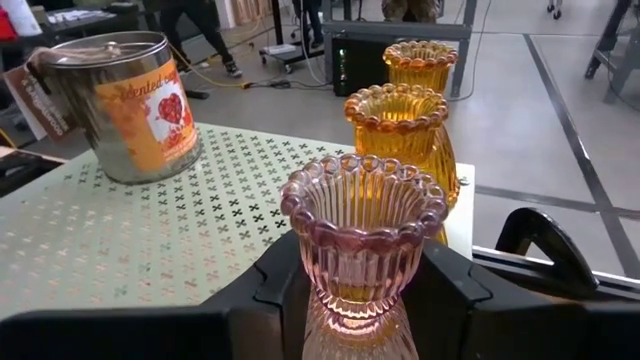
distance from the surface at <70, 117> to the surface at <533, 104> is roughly 116.1 inches
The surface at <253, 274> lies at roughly 2.7 inches from the camera.
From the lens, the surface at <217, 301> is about 2.3 inches away.
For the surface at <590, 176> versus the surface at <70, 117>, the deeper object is the surface at <590, 176>.
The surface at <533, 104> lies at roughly 98.7 inches from the camera.
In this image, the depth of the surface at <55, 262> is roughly 7.3 inches.
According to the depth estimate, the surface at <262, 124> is 95.6 inches from the camera.
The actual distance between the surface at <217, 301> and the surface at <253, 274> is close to 0.5 inches.
